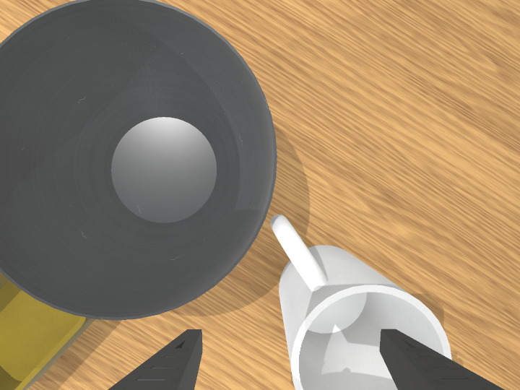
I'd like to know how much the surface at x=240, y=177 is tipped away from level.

55 degrees.

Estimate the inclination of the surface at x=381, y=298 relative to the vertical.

0 degrees.

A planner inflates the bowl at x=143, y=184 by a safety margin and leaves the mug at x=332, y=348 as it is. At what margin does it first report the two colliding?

0.007 m.

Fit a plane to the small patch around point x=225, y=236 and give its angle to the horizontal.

61 degrees.

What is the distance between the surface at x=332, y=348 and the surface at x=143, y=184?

0.172 m.

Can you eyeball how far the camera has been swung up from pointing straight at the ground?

1 degree.

